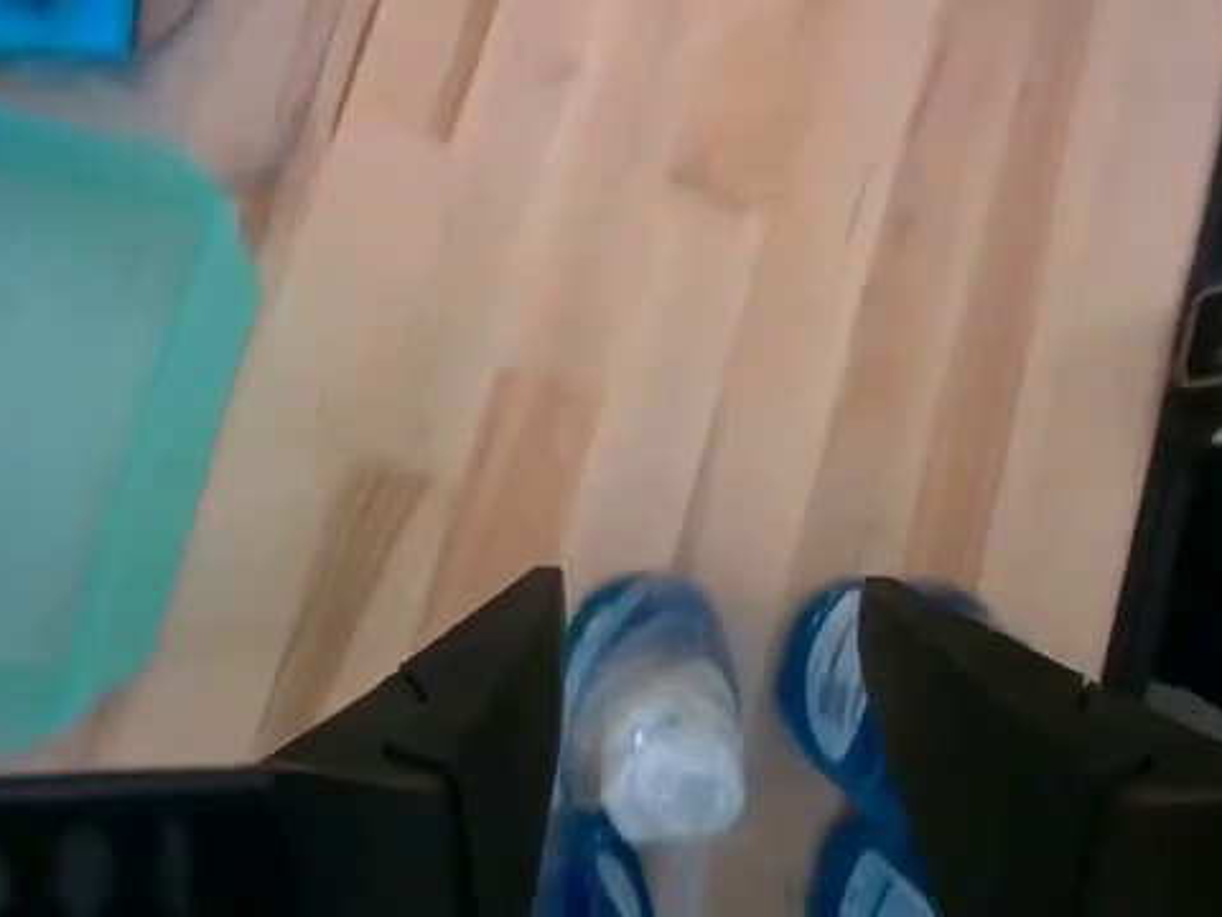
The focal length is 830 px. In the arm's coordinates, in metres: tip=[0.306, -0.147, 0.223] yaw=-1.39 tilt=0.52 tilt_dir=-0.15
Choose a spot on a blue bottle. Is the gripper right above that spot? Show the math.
Blue bottle: pixel (826, 620)
Going straight down, the gripper lands at: (570, 588)
Error right in the picture ≈ 0.094 m
Error up in the picture ≈ -0.011 m
Picture right, in the arm's axes = (cos(yaw), sin(yaw)) = (cos(-1.39), sin(-1.39)) = (0.180, -0.984)
Picture up, in the arm's axes = (-sin(yaw), cos(yaw)) = (0.984, 0.180)
Move = error right × picture right + error up × picture up = 0.094 × (0.180, -0.984) + (-0.011) × (0.984, 0.180) = (0.006, -0.094) m
Goal = tip + move = (0.306, -0.147) + (0.006, -0.094) = (0.312, -0.241) m
Length of the move = √(0.006² + (-0.094)²) = 0.094 m
Lined up (within 0.02 m)? 0.094 ≥ 0.02, so no
